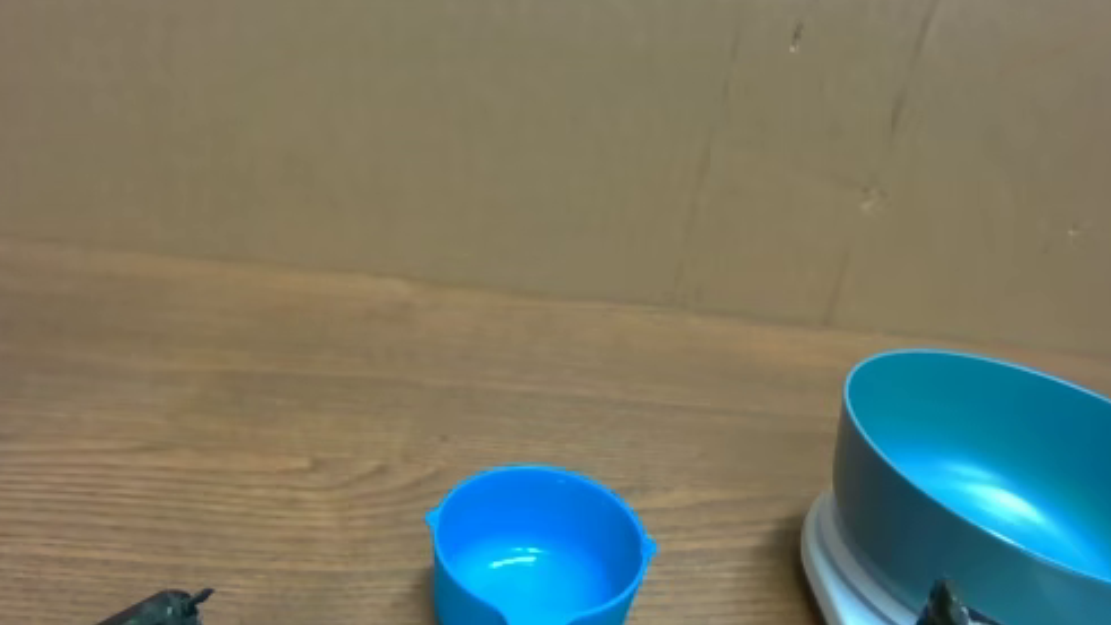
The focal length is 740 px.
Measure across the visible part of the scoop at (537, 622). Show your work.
Actual size ≈ 7.0 cm
Edges: (440, 622), (623, 622)
Size in pixels = 623 − 440 = 183 px
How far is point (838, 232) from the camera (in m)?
0.620
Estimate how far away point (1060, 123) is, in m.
0.590
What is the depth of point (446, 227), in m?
0.585
